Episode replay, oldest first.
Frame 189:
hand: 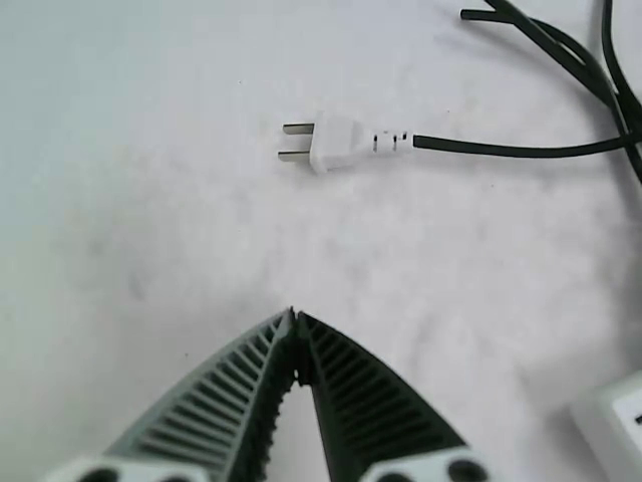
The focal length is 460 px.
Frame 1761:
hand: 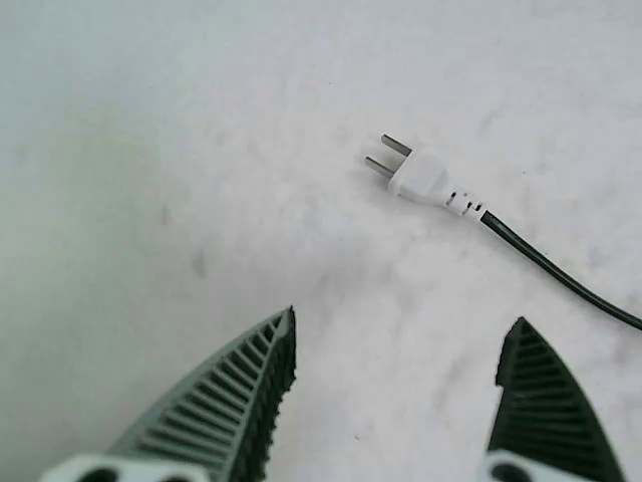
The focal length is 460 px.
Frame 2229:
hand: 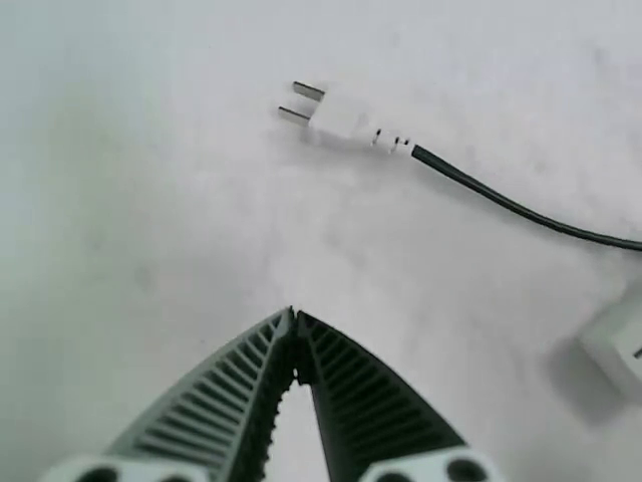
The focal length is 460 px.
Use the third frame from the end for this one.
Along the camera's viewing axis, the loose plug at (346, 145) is 0.155 m out.
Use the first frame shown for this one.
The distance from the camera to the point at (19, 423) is 0.151 m.
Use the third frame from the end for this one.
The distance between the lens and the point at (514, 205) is 0.149 m.
